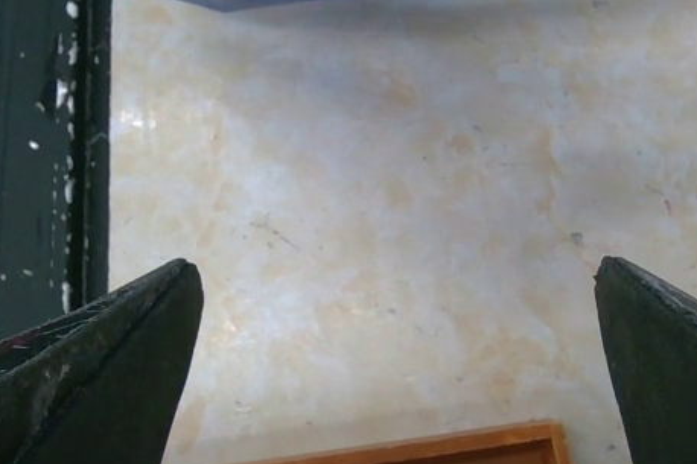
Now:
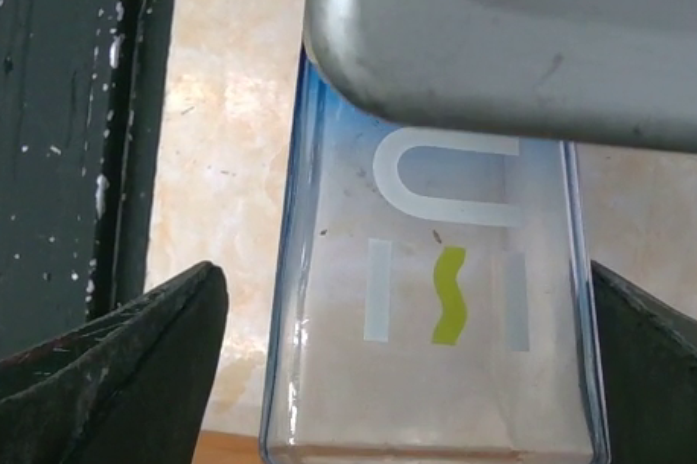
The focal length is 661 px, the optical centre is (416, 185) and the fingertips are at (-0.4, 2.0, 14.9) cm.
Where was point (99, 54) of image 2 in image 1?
[57, 195]
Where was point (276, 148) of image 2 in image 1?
[199, 234]
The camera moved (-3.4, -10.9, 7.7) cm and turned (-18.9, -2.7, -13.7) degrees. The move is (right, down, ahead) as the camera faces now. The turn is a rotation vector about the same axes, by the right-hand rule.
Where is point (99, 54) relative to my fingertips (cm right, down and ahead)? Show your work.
Match in image 1: (57, 195)
Lens distortion: small
Without the rotation = (57, 195) rotated by (18.9, 2.7, 13.7) degrees = (107, -114)
Shift in y = -114 - 54 = -168 px
Pixels from centre = -114 - 185 = -299 px
Depth = (focal length * move down - pixels from centre * move ahead) / shift = (661 * (-10.9) - (-299) * 7.7) / (-168) = (-7204.9 - (-2302.3)) / (-168) = -4902.6 / (-168) = 29.2 cm
Right of the camera = (x - centre x) * depth / focal length = (99 - 416) * 29.2 / 661 = -14.0 cm
Down from the camera = (y - centre y) * depth / focal length = (54 - 185) * 29.2 / 661 = -5.8 cm
Offset = (right, down, depth) - fingertips = (-14.0, -5.8, 29.2) - (-0.4, 2.0, 14.9) = (-13.6, -7.8, 14.3) cm
Is that point where the fingertips would close? no
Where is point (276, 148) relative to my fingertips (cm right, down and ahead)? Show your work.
Match in image 1: (199, 234)
Lens distortion: small
Without the rotation = (199, 234) rotated by (18.9, 2.7, 13.7) degrees = (246, -37)
Shift in y = -37 - 148 = -185 px
Pixels from centre = -37 - 185 = -222 px
Depth = (focal length * move down - pixels from centre * move ahead) / shift = (661 * (-10.9) - (-222) * 7.7) / (-185) = (-7204.9 - (-1709.4)) / (-185) = -5495.5 / (-185) = 29.7 cm
Right of the camera = (x - centre x) * depth / focal length = (276 - 416) * 29.7 / 661 = -6.3 cm
Down from the camera = (y - centre y) * depth / focal length = (148 - 185) * 29.7 / 661 = -1.7 cm
Offset = (right, down, depth) - fingertips = (-6.3, -1.7, 29.7) - (-0.4, 2.0, 14.9) = (-5.9, -3.7, 14.8) cm
Is that point where the fingertips would close? no
